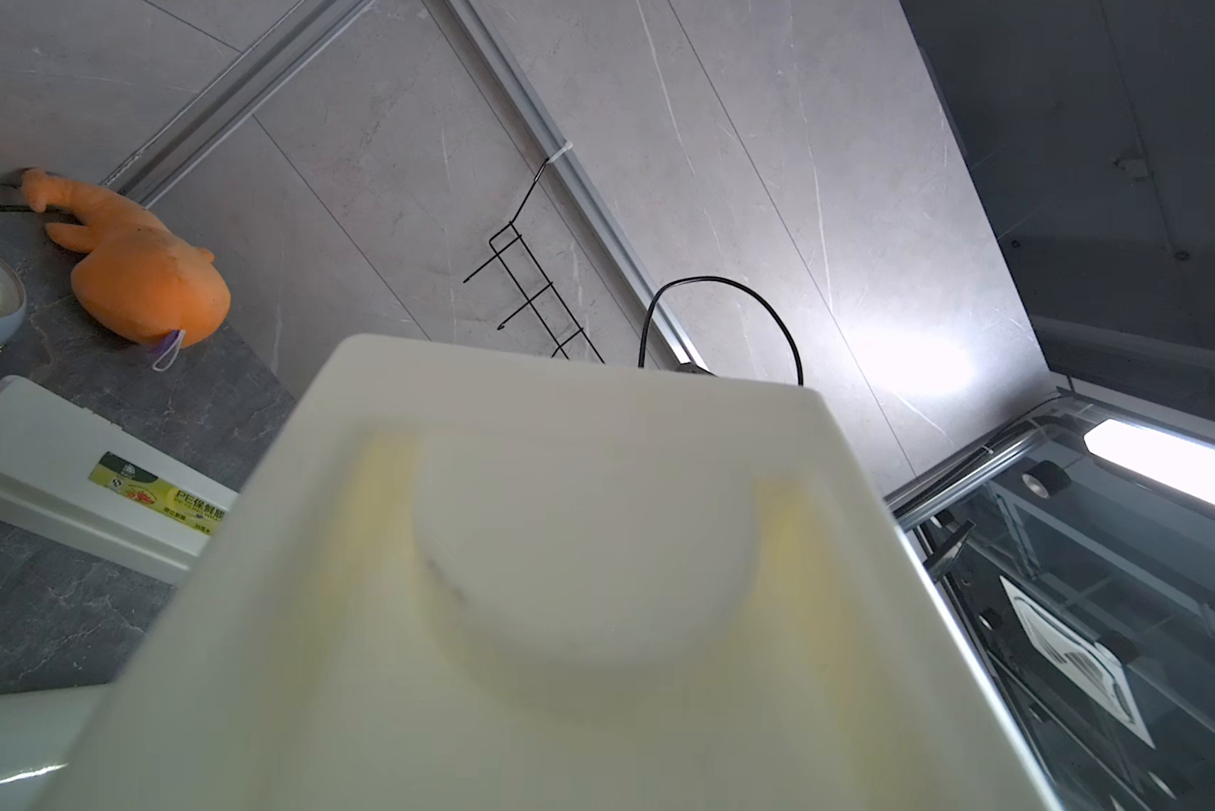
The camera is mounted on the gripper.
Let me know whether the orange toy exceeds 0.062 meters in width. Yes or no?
Yes.
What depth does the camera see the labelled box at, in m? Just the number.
0.339
